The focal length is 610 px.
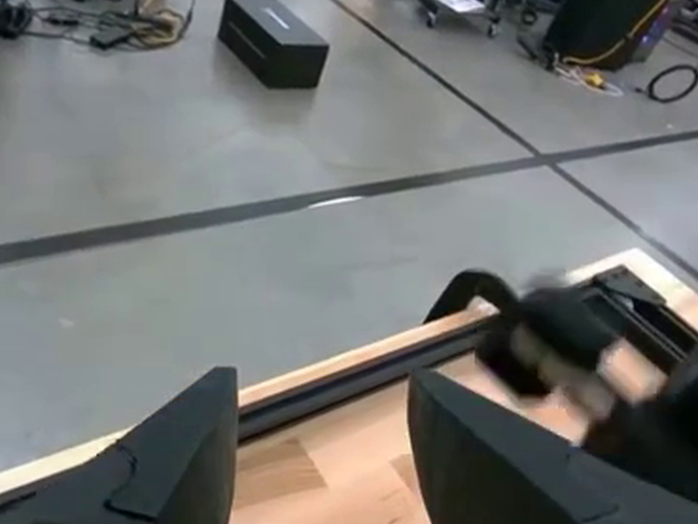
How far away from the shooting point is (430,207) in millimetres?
2423

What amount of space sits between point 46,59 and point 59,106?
37.1 centimetres

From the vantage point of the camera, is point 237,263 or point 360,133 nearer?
point 237,263

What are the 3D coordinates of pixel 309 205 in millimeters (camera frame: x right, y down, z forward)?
(-147, -199, 2178)

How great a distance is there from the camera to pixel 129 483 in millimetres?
62

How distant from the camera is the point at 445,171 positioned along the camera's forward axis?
8.842ft

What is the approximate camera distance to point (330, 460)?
1.392 ft

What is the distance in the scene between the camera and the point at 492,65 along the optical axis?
3.906m

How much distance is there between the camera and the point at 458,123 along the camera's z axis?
10.182 ft

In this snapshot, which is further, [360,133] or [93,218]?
[360,133]

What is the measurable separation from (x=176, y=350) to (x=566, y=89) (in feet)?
10.753

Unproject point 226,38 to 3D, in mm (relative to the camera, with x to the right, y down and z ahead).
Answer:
(-609, -1095, 2991)

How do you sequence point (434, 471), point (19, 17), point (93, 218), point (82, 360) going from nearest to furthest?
point (434, 471) < point (82, 360) < point (93, 218) < point (19, 17)

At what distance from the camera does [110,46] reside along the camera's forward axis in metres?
2.606

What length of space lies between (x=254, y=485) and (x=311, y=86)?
2697 mm

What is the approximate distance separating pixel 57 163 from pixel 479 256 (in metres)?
1.485

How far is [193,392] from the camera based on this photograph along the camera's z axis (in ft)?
0.300

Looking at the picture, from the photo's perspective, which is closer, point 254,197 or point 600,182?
point 254,197

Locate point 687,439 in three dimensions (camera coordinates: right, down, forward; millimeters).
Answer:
(124, 66, 241)

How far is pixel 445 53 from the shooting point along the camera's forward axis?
3.804 meters

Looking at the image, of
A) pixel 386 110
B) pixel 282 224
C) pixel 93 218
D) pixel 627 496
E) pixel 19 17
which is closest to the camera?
pixel 627 496

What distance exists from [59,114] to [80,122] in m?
0.083

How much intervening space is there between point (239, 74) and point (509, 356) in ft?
8.935
